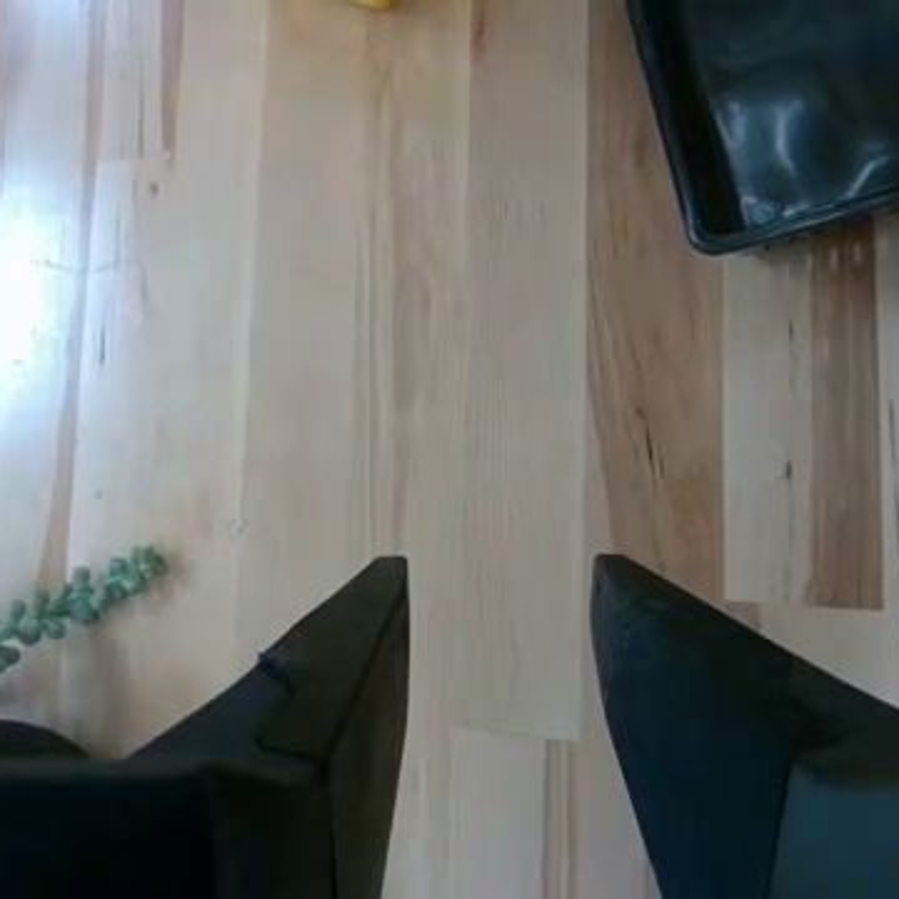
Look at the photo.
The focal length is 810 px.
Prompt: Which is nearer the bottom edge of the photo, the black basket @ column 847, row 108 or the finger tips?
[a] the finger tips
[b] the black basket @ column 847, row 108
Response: [a]

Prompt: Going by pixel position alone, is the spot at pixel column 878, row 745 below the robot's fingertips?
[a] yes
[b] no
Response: [a]

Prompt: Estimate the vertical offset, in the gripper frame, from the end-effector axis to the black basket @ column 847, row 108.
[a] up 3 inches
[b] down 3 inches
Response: [a]

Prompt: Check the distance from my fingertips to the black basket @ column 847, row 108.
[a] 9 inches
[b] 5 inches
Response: [a]

